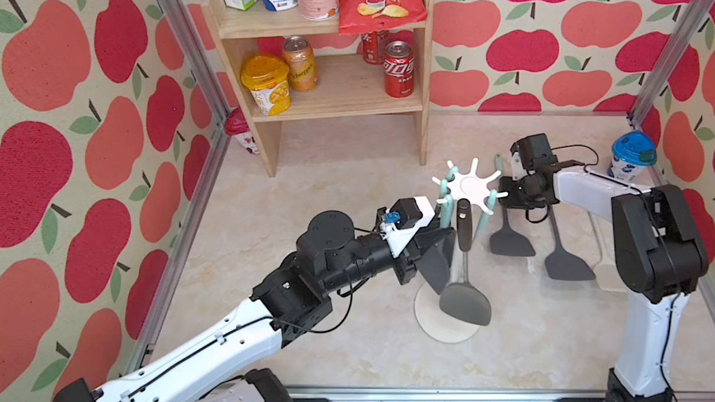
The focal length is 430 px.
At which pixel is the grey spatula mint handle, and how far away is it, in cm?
(561, 265), 92.5 cm
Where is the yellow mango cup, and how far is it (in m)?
(271, 92), 0.884 m
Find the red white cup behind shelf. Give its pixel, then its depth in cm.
(236, 125), 107.0 cm
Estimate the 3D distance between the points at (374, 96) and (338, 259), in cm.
51.3
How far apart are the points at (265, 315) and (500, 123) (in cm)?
87.2
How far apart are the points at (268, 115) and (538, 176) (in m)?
0.570
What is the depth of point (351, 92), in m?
0.989
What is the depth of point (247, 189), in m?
1.086
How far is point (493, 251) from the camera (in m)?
0.919
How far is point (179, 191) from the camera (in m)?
1.055
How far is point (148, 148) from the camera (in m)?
0.918
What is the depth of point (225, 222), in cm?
101.6
